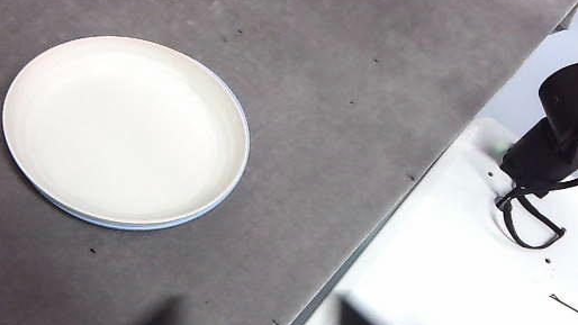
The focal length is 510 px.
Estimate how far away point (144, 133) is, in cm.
47.2
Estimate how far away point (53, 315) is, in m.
0.375
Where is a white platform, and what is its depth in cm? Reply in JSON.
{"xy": [459, 296], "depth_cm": 46.9}
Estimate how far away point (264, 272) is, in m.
0.436
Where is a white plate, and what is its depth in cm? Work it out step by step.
Location: (127, 133)
Edges: (6, 97), (243, 168)
Apparent span = √((243 − 6)² + (168 − 97)²) = 247 px
Actual span ≈ 21.2 cm
Distance = focal length × actual span ÷ apparent span = 510 × 21.2 ÷ 247 = 43.8 cm
